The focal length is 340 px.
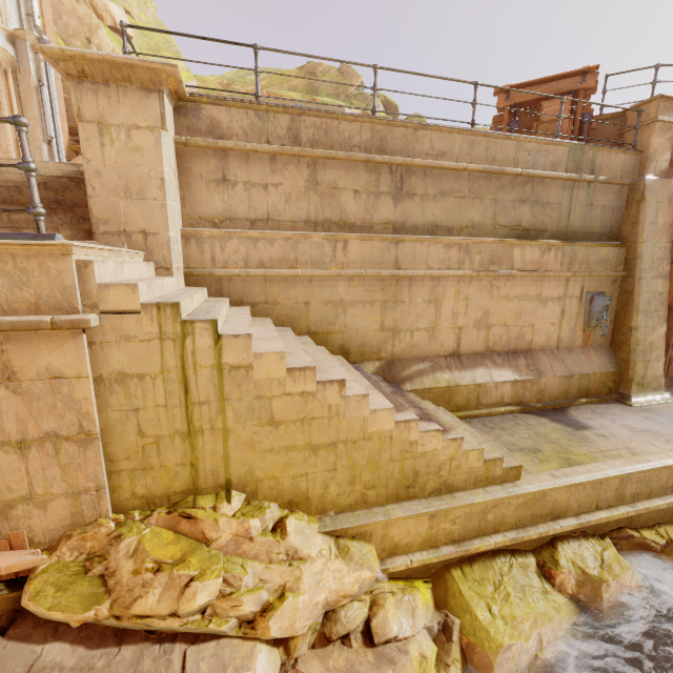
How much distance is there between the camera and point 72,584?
3.36 metres

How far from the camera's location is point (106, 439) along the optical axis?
11.5 feet

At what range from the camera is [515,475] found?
508 centimetres

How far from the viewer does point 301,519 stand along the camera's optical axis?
4074mm

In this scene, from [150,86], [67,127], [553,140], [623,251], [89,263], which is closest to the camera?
[89,263]

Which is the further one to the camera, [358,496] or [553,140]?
[553,140]

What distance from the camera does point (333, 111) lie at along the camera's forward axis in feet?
20.0

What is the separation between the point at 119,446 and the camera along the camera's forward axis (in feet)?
11.7

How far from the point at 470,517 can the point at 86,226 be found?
23.9 ft

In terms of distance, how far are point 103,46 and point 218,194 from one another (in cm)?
1615

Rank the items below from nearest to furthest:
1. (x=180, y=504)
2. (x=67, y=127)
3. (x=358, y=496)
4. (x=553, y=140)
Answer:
1. (x=180, y=504)
2. (x=358, y=496)
3. (x=553, y=140)
4. (x=67, y=127)

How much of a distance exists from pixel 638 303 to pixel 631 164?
328 cm

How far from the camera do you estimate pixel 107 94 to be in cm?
468

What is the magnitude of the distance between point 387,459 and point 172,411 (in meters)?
2.69

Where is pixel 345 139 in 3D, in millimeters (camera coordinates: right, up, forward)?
(165, 3637, 6207)

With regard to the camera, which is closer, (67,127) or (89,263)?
(89,263)

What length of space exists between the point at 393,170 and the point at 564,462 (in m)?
6.07

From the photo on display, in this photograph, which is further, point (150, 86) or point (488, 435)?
point (488, 435)

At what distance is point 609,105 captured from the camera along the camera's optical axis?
24.8ft

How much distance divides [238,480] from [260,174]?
499 cm

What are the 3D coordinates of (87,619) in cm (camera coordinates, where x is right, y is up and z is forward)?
(-242, -276, 328)

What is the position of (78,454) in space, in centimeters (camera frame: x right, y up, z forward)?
(-262, -120, 341)

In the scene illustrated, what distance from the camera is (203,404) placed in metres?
3.69
